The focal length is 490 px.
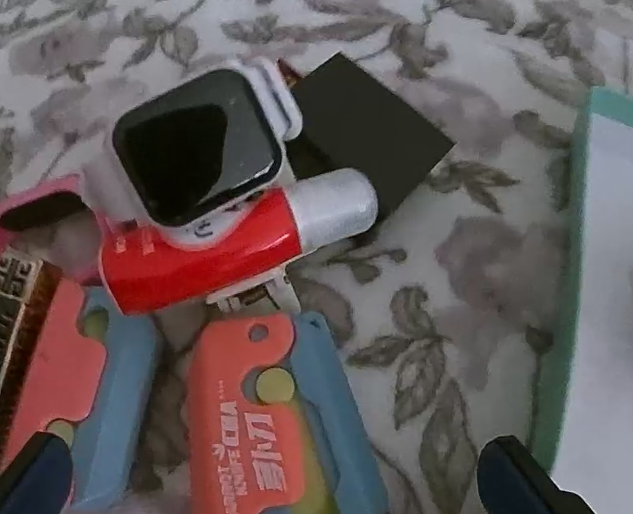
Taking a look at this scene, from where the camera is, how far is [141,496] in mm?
127

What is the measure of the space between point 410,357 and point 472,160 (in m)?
0.084

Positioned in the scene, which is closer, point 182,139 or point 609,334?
point 182,139

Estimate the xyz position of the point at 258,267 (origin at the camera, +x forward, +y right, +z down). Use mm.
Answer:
(125, -15, 3)

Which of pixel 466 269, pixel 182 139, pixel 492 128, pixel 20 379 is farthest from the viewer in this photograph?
pixel 492 128

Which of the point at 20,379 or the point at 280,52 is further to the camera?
the point at 280,52

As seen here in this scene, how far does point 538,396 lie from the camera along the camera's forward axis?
13.7 centimetres

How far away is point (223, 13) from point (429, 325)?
0.199m

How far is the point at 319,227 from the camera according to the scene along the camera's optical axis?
0.417ft

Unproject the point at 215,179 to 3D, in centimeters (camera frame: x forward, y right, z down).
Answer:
(11.4, -2.4, -1.8)

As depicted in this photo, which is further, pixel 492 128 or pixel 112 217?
pixel 492 128

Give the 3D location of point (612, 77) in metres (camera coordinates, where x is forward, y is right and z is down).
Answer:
(0.206, 0.152, -0.093)

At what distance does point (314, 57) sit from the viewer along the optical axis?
0.218 metres

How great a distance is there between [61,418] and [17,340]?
0.101 ft

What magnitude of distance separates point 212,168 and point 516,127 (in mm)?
137

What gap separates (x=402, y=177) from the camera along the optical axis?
14.6cm

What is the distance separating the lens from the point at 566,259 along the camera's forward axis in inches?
6.28

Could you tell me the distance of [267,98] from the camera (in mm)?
116

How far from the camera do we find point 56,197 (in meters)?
0.167

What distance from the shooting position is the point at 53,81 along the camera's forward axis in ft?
0.755

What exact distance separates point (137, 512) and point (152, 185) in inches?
3.75

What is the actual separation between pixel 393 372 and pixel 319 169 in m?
0.065

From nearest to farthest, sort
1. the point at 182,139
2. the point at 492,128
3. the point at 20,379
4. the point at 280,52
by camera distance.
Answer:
1. the point at 182,139
2. the point at 20,379
3. the point at 492,128
4. the point at 280,52
